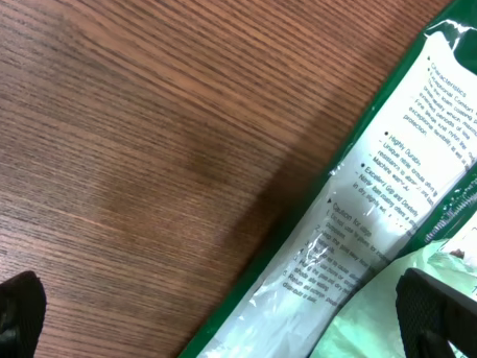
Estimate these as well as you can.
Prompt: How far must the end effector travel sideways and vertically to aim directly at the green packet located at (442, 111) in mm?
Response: 93 right, 33 up

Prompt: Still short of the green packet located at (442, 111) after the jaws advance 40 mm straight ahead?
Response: yes

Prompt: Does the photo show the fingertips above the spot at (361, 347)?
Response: yes

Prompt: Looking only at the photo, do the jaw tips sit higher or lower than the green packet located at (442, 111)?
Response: lower

